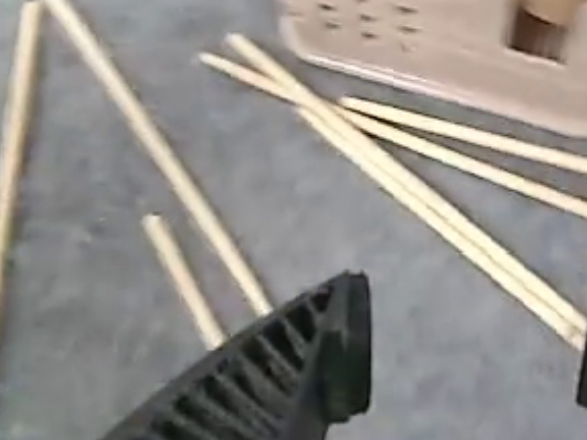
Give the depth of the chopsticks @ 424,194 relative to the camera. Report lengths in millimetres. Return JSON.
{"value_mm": 357}

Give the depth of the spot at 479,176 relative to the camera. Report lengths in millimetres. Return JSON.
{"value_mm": 359}

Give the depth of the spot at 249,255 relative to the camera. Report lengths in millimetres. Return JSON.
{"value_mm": 365}

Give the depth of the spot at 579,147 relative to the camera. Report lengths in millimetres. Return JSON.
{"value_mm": 357}

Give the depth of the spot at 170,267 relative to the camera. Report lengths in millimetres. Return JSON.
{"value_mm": 366}

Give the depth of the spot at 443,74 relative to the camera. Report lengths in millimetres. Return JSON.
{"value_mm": 352}

